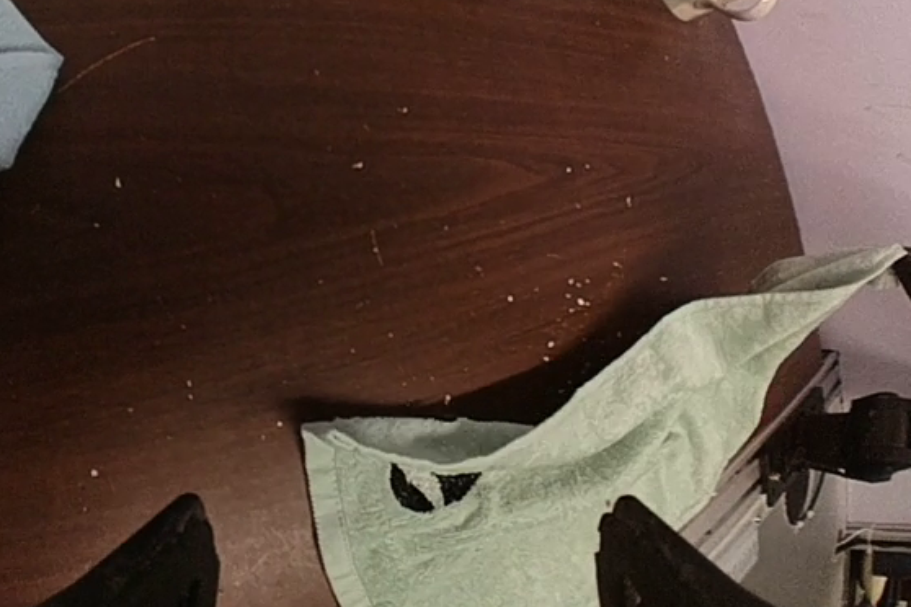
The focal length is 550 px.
is the cloth seen at (462, 519) left of the jaws
1) Yes
2) No
2
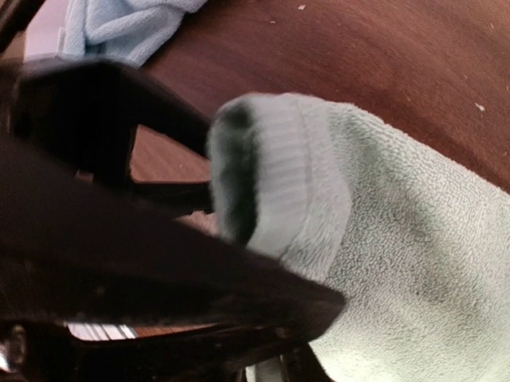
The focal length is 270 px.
is the towel seen at (360, 227) left of the jaws
1) Yes
2) No
2
